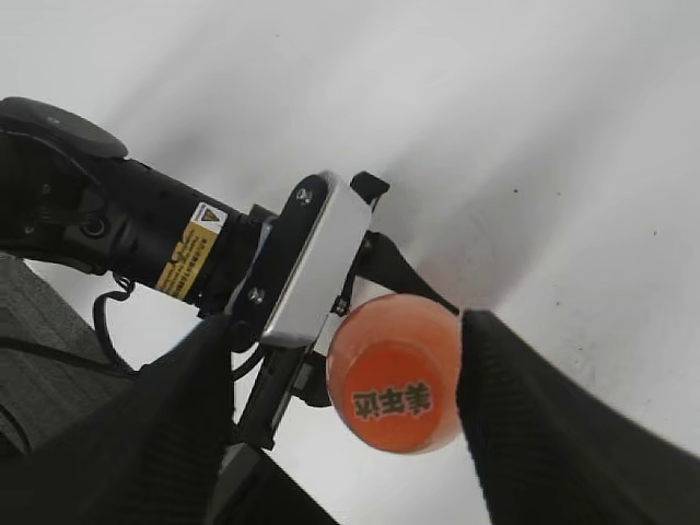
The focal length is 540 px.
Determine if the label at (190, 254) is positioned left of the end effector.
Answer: Yep
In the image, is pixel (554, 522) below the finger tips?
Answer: Yep
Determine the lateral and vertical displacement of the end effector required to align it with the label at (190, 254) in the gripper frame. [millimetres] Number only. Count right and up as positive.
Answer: [-72, -38]
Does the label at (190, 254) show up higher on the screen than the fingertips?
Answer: Yep
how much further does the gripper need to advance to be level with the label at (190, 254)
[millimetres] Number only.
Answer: 134
